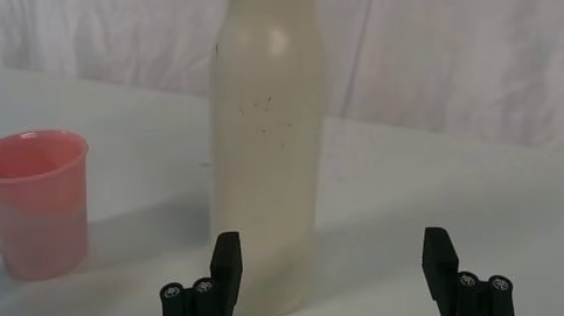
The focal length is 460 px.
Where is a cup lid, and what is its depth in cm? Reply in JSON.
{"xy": [34, 203], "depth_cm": 28.0}
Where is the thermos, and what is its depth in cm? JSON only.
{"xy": [266, 146], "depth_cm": 24.6}
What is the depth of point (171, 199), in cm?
40.2
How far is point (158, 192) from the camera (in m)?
0.411
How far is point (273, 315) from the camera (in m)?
0.290
